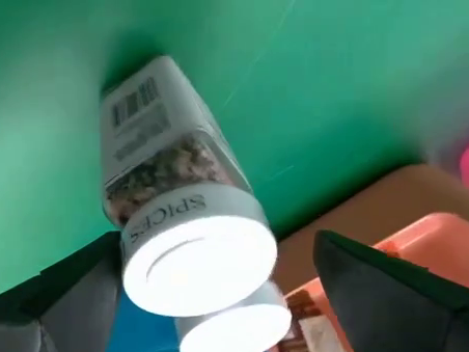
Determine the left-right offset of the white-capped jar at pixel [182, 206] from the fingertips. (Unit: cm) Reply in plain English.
The lateral move that lines the hand up with the white-capped jar at pixel [182, 206] is 1.3 cm left.

